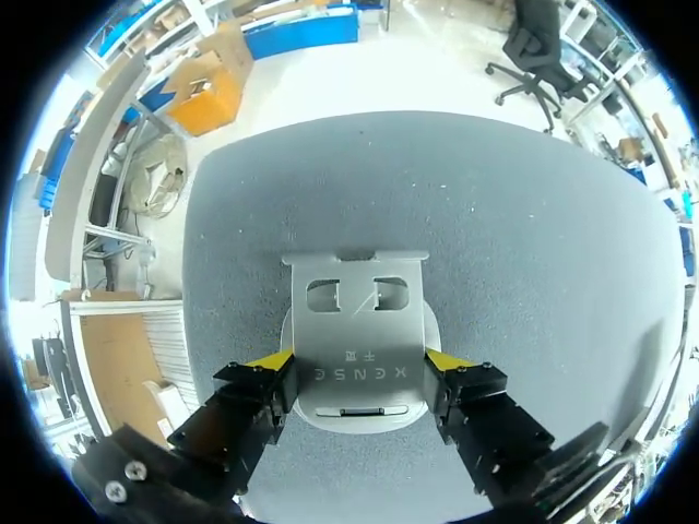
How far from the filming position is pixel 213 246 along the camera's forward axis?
134 millimetres

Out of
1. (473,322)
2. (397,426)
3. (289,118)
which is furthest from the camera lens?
(289,118)

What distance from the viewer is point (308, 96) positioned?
3.192 feet

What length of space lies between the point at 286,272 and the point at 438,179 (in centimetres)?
11.1

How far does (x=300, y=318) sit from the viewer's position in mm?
106

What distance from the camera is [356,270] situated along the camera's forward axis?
109mm

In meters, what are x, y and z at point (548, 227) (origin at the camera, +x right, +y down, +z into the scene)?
(0.143, -0.032, 0.129)

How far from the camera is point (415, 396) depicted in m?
0.094

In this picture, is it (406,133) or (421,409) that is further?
(406,133)

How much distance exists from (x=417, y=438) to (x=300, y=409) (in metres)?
0.084

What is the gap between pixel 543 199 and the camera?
0.430 ft

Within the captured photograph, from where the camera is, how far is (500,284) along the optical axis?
0.127 metres

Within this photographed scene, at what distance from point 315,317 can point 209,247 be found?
96 mm

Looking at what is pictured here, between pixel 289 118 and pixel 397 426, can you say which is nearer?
pixel 397 426

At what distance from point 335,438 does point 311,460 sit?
0.103 feet

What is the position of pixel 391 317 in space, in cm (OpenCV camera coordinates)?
(1.5, 2.2, 10.3)

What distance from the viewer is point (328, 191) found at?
5.32 inches
